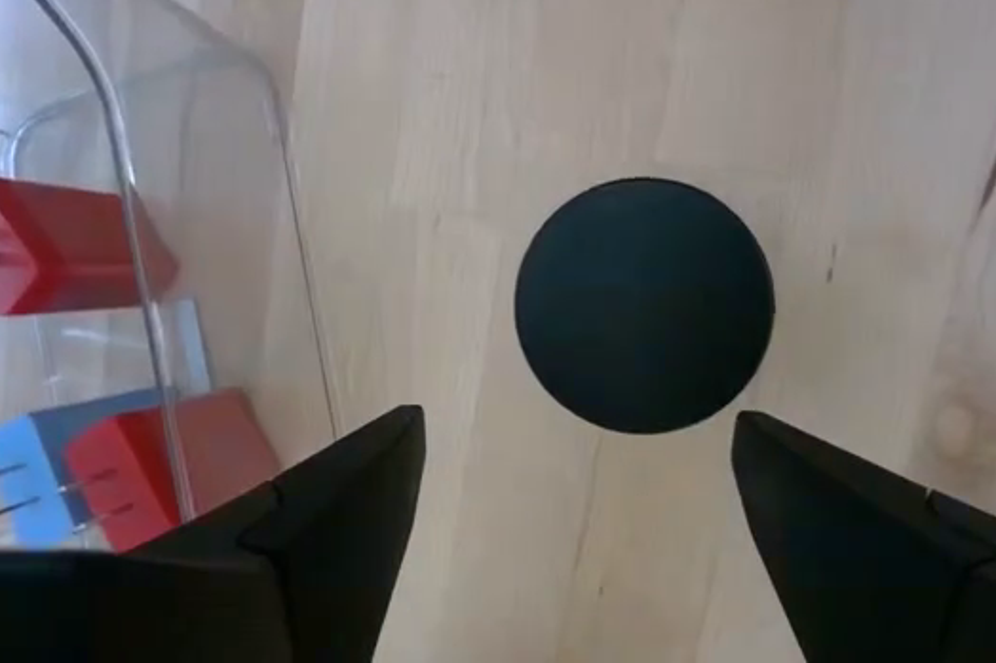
(1) Is the blue plug block at (25, 443) less than 30 centimetres away from the gripper tips or not?
Solution: yep
(2) Sideways and up-down adjustment to point the claw at the red plug block at (33, 236)? Round it. Spell it out.
Solution: left by eighteen centimetres, up by one centimetre
(3) Please give the horizontal and the vertical move that line up the jaws with the black round disc at (647, 295). Round it. Spell it out.
Solution: right by one centimetre, up by two centimetres
(4) Forward gap along the approach axis between gripper tips and the red plug block at (33, 236)? Round it. Spell it out.
Solution: eleven centimetres
